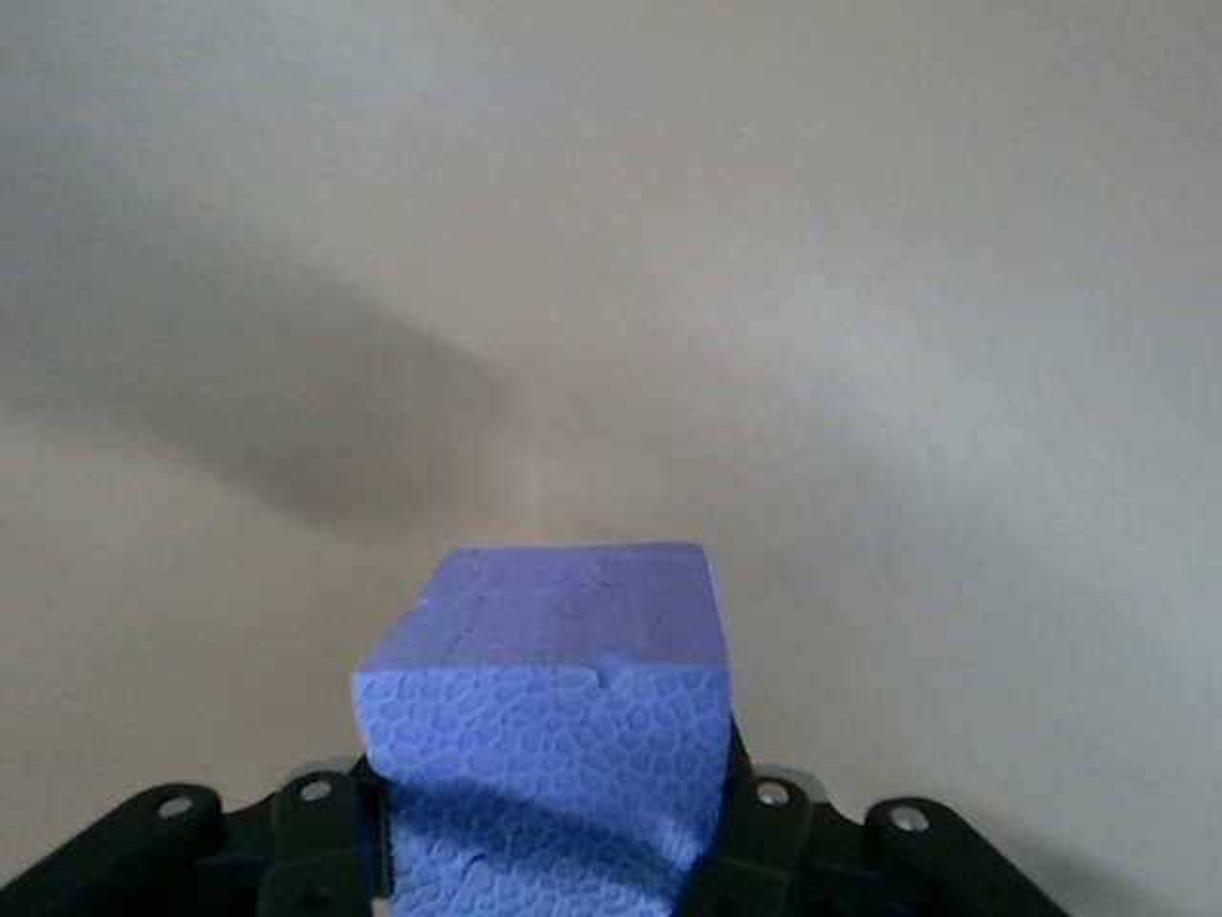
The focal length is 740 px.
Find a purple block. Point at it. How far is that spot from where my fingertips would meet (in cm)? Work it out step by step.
Where the fingertips would meet: pixel (570, 746), depth ~ 16.4 cm
Purple block: pixel (545, 702), depth ~ 11.2 cm
Forward = object depth - fingertip depth = 11.2 - 16.4 = -5.2 cm
Right of the fingertips ~ -0.1 cm
Down from the fingertips ~ -2.7 cm
Straight-line distance = sqrt(forward**2 + right**2 + down**2) = sqrt((-5.2)**2 + (-0.1)**2 + (-2.7)**2) = 5.9 cm
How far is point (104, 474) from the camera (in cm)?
25.8
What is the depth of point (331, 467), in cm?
26.7
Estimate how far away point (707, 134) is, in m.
0.247
